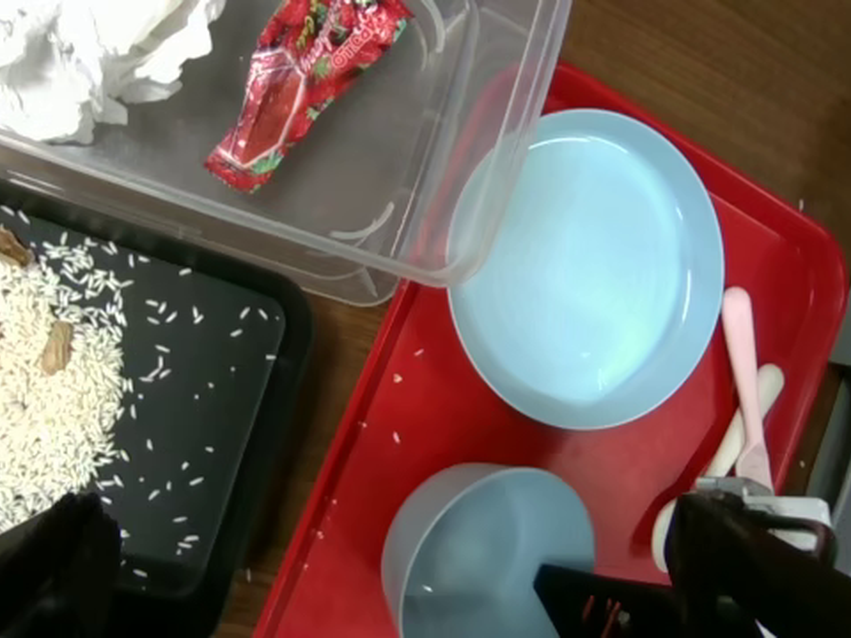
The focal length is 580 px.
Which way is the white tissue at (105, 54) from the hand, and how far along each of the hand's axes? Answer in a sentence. You'd move 5.0 inches to the left, 2.7 inches up and 8.1 inches forward.
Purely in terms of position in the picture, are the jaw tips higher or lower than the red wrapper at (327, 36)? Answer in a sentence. The jaw tips are lower in the picture.
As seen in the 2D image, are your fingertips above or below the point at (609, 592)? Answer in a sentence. In the 2D image, the fingertips are above the point at (609, 592).
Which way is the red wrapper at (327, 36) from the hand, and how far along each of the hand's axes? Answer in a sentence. You'd move 1.3 inches to the left, 2.9 inches up and 10.0 inches forward.
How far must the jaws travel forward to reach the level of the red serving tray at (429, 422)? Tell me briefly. About 7.8 inches, forward only.
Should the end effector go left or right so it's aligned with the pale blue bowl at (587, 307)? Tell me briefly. It's right for the pale blue bowl at (587, 307).
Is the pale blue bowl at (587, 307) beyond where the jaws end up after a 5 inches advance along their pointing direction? Yes
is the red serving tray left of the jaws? No
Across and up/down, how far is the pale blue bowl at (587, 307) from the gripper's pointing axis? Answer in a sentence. Move the gripper 4.7 inches to the right and 2.9 inches down.
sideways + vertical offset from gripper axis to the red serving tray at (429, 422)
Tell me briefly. Shift 0.8 inches to the right and 4.9 inches down.
